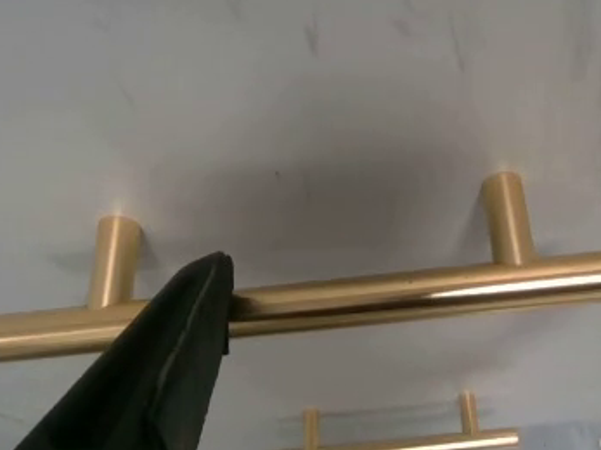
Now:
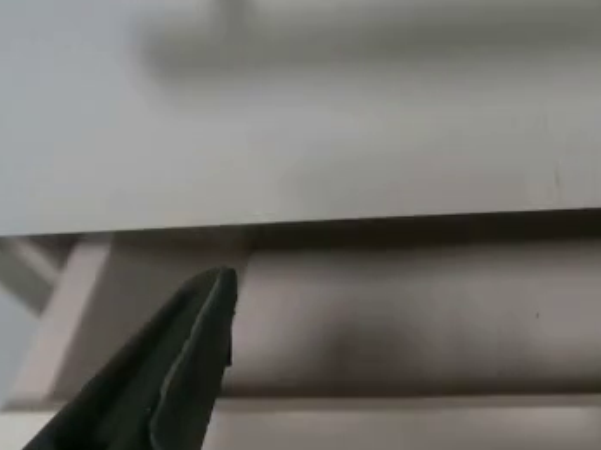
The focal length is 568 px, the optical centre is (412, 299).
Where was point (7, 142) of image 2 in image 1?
out of view
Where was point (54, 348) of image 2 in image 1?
out of view
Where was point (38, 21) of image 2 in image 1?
out of view
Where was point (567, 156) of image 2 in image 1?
out of view
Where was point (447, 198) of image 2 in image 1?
out of view
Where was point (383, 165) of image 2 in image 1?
out of view
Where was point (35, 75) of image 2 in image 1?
out of view
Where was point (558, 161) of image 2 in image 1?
out of view
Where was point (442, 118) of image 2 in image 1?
out of view
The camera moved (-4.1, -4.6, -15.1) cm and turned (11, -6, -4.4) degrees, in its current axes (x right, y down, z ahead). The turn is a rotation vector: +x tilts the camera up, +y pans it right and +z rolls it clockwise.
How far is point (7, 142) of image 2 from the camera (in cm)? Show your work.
In image 1: out of view, so can't triangulate
Estimated depth: about 15.8 cm
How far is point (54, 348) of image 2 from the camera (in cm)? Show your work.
In image 1: out of view, so can't triangulate
Estimated depth: about 24.7 cm
